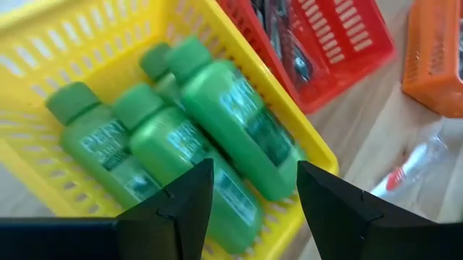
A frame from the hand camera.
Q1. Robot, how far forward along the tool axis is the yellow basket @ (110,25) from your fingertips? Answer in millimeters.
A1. approx. 62 mm

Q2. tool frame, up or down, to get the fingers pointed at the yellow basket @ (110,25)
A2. up

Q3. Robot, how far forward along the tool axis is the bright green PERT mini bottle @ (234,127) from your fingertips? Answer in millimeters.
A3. approx. 30 mm

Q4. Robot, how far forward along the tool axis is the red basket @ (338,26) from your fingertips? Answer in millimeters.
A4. approx. 174 mm

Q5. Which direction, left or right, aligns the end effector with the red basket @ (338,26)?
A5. right

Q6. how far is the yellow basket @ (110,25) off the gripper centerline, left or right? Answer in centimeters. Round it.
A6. left: 9 cm

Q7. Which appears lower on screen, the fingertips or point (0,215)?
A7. point (0,215)

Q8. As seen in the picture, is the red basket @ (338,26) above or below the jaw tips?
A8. above

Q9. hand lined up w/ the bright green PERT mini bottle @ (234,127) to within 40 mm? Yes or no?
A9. yes

